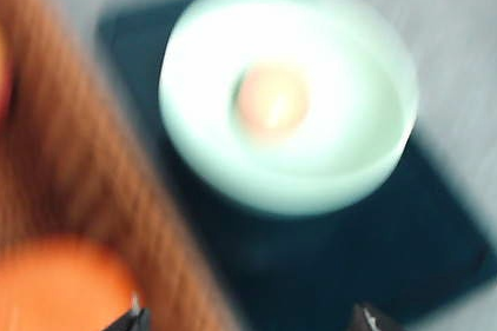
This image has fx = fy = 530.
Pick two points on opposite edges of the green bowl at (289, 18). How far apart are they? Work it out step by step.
Physical span ~ 13.7 cm
Opposite edges: (171, 36), (402, 152)
Span in the image = sqrt((402 - 171)**2 + (152 - 36)**2) = 258 px
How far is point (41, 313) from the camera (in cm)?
20.3
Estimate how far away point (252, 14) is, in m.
0.323
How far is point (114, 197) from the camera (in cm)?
24.5
